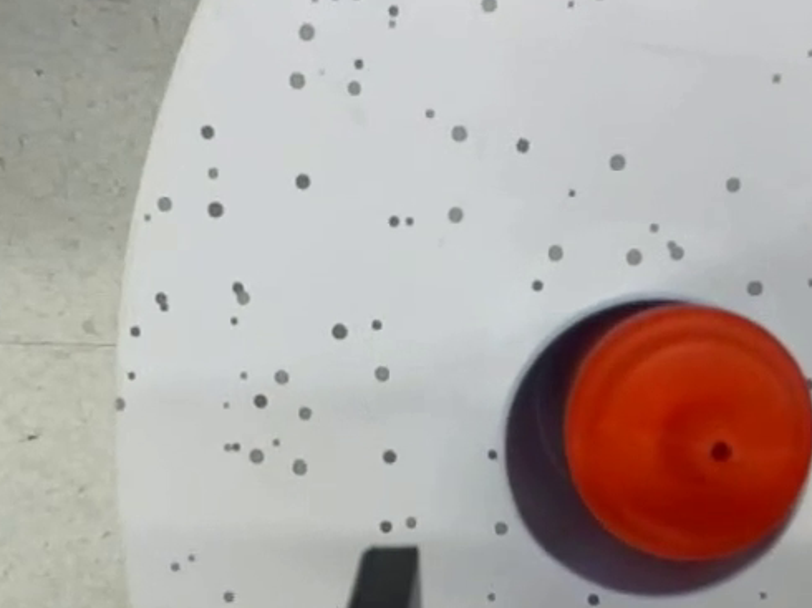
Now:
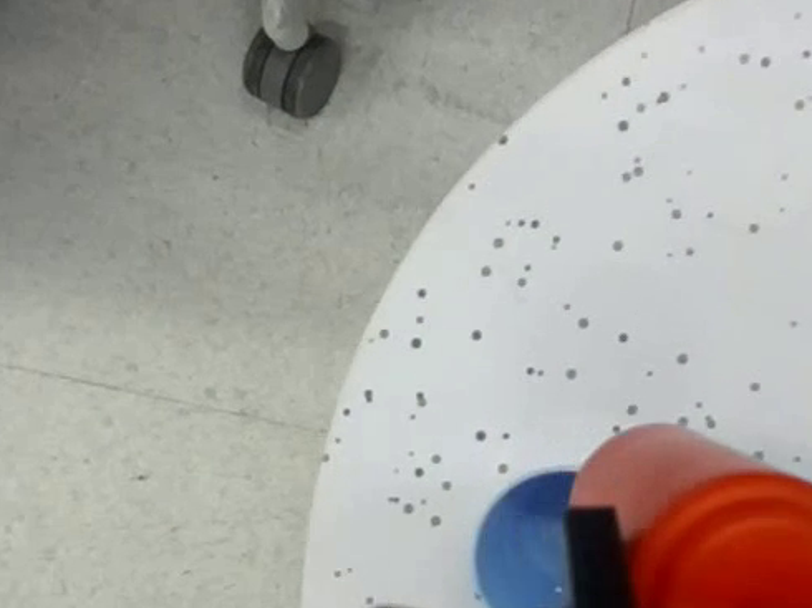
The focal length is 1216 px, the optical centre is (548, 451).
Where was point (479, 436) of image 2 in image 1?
[338, 332]
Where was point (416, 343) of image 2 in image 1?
[216, 209]
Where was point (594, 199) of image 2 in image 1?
out of view
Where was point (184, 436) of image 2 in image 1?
[70, 382]
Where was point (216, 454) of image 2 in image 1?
[111, 397]
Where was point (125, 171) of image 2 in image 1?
out of view
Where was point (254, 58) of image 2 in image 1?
out of view
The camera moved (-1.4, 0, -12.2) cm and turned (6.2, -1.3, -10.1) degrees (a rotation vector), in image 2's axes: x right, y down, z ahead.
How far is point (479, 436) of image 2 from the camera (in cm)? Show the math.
Same point in image 1: (338, 332)
Lens distortion: small
With the camera's turn undone = (338, 332) rotated by (-6.2, 1.3, 10.1) degrees = (380, 431)
Shift in x = 380 - 479 = -99 px
Pixels from centre = 380 - 548 = -168 px
Depth = (focal length * move right - pixels from centre * move ahead) / shift = (1216 * (-1.4) - (-168) * (-12.2)) / (-99) = (-1702.4 - 2049.6) / (-99) = -3752 / (-99) = 37.9 cm
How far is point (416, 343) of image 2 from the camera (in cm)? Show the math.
Same point in image 1: (216, 209)
Lens distortion: small
With the camera's turn undone = (216, 209) rotated by (-6.2, 1.3, 10.1) degrees = (286, 293)
Shift in x = 286 - 416 = -130 px
Pixels from centre = 286 - 548 = -262 px
Depth = (focal length * move right - pixels from centre * move ahead) / shift = (1216 * (-1.4) - (-262) * (-12.2)) / (-130) = (-1702.4 - 3196.4) / (-130) = -4898.8 / (-130) = 37.7 cm
